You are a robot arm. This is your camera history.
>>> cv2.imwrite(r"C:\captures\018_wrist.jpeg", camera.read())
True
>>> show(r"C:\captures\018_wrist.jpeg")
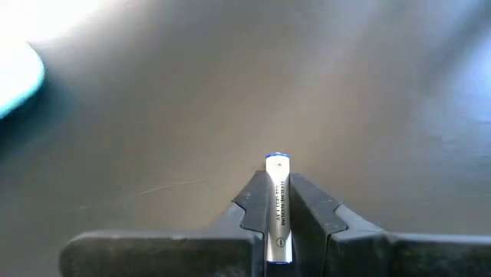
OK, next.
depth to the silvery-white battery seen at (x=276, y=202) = 92 millimeters
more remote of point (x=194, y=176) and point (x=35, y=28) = point (x=35, y=28)
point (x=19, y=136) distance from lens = 118 millimeters
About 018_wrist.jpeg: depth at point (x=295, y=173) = 102 millimeters
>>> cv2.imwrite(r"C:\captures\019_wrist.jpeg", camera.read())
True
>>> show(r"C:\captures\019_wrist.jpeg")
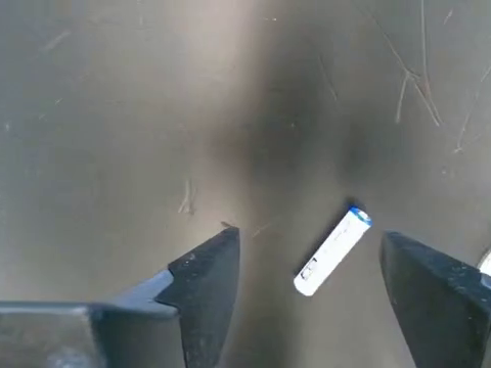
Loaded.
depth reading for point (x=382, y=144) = 126 millimeters
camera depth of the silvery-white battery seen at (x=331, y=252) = 141 millimeters
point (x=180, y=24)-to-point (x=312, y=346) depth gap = 44 millimeters
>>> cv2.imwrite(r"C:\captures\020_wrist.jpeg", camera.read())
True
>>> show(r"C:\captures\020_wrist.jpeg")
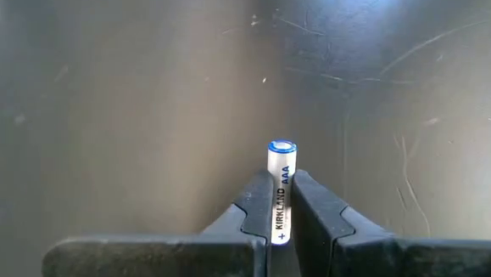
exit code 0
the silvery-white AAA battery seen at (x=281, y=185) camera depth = 105 millimeters
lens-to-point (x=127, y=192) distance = 126 millimeters
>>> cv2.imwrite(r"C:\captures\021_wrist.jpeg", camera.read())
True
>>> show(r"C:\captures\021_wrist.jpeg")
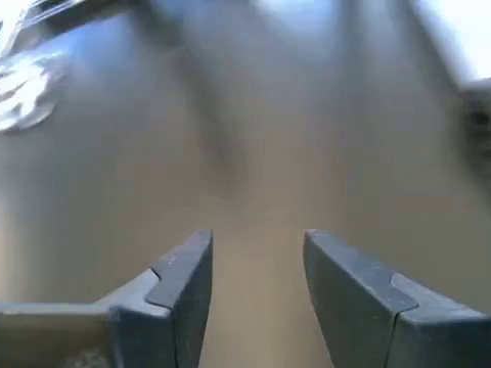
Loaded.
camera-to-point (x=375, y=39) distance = 371 millimeters
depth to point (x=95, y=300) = 329 millimeters
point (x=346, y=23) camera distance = 391 millimeters
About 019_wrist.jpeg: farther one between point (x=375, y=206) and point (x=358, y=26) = point (x=375, y=206)
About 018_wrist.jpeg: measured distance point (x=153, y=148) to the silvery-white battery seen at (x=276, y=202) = 61 millimeters
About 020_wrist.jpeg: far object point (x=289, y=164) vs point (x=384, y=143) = point (x=384, y=143)
